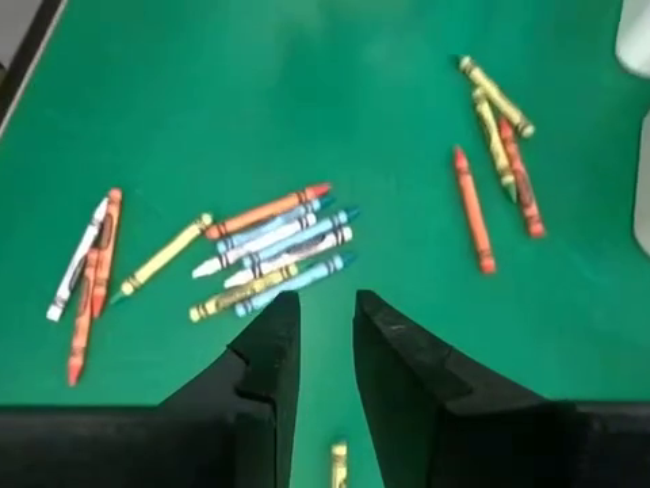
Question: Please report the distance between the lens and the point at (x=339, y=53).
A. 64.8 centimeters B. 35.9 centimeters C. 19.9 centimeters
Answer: B

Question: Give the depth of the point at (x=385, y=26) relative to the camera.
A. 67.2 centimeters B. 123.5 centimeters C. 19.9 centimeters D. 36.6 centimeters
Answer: D

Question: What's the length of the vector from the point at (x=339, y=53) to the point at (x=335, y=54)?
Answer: 0.4 centimeters

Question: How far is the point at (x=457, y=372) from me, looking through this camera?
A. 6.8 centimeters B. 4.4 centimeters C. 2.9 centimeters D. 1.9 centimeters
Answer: A

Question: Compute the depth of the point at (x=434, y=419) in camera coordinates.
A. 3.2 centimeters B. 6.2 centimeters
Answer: B

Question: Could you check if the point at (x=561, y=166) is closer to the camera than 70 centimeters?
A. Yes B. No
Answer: A

